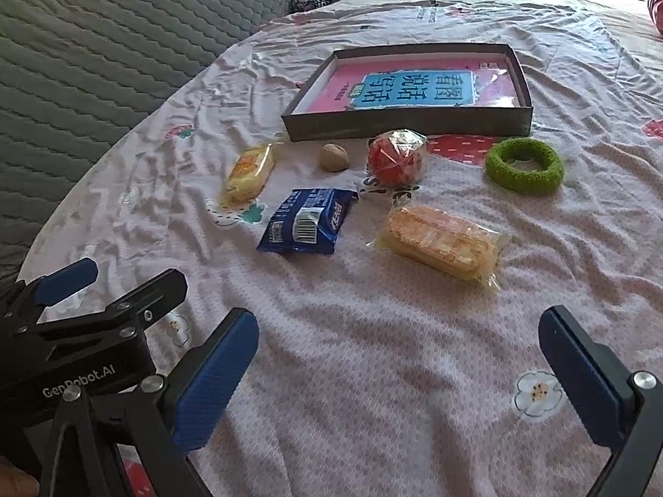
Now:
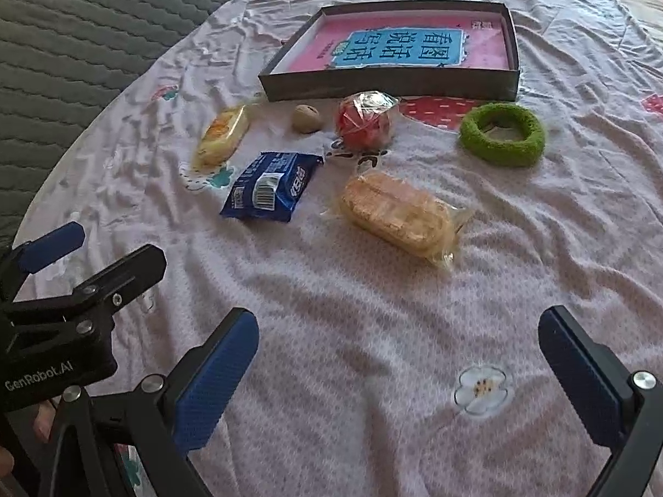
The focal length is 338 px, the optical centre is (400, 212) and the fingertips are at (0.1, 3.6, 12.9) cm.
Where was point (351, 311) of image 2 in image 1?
[409, 333]
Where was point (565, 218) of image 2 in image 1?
[589, 237]
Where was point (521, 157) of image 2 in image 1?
[545, 186]
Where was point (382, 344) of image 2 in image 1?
[442, 361]
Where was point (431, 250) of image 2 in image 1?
[478, 273]
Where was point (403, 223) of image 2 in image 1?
[451, 249]
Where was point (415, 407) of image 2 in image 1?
[482, 415]
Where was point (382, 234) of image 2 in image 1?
[429, 261]
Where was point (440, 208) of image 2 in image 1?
[483, 233]
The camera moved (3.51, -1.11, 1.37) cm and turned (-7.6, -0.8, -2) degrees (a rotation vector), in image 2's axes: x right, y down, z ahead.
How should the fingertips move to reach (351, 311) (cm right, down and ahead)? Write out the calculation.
In image 1: (409, 333)
Lens distortion: small
Corrected for the turn = (409, 333) rotated by (7.6, 0.8, 2) degrees = (410, 285)
Parallax in x = 410 - 351 = 59 px
Pixels from centre = 410 - 400 = 10 px
Depth = (focal length × move right - pixels from centre × move ahead) / parallax = (338 × 3.51 - 10 × 1.37) / 59 = (1186.38 - 13.7) / 59 = 1172.68 / 59 = 19.9 cm
Right of the camera ≈ -3.0 cm
Down from the camera ≈ 6.1 cm
Offset = (right, down, depth) - fingertips = (-3.0, 6.1, 19.9) - (0.1, 3.6, 12.9) = (-3.1, 2.5, 7.0) cm
Would the fingertips close on that exact spot? no
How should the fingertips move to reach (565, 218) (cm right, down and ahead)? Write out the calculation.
In image 1: (589, 237)
Lens distortion: too large to triangulate
Depth ≈ 22.7 cm
Right of the camera ≈ 12.0 cm
Down from the camera ≈ 0.4 cm
Offset = (right, down, depth) - fingertips = (12.0, 0.4, 22.7) - (0.1, 3.6, 12.9) = (11.9, -3.2, 9.8) cm
Would the fingertips close on that exact spot? no
